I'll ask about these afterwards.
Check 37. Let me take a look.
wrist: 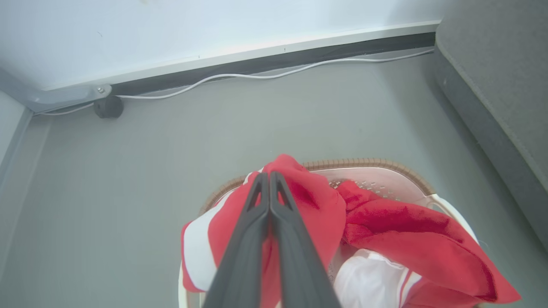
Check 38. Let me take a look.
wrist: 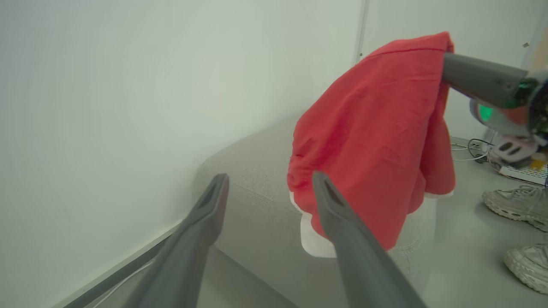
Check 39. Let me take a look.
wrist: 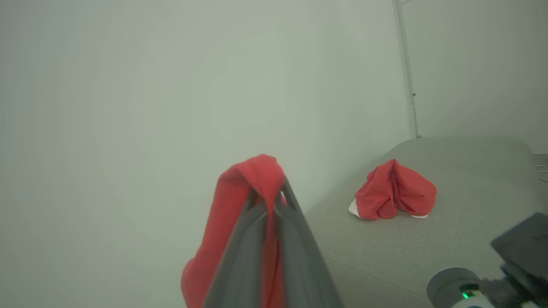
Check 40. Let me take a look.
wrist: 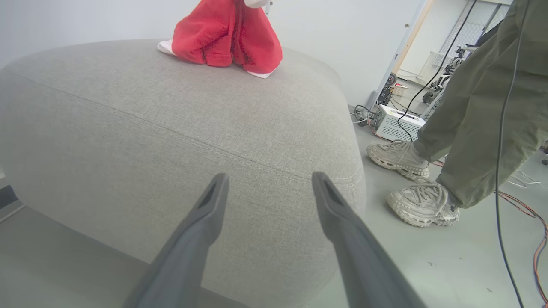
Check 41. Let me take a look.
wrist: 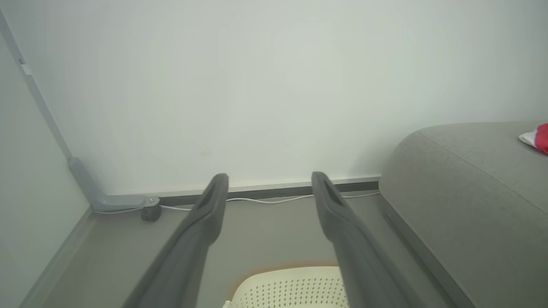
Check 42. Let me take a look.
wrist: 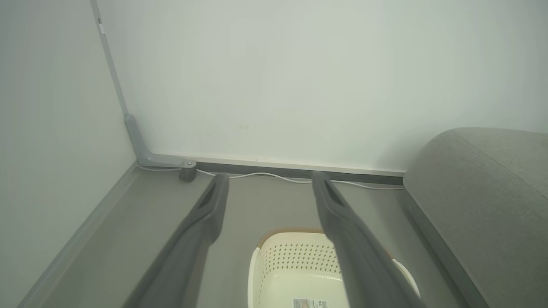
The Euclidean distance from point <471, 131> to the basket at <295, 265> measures 590mm.
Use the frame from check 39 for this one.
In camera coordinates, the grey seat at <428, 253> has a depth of 397mm.
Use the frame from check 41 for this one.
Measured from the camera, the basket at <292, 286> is 448mm away.
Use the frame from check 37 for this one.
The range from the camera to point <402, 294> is 252mm.
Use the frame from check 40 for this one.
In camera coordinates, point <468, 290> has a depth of 526mm.
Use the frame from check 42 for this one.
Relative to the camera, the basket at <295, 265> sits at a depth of 523mm.
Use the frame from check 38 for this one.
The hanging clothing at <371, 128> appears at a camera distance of 165mm.
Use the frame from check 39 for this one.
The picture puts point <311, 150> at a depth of 899mm.
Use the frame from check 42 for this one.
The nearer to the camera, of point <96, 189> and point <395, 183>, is point <96, 189>.
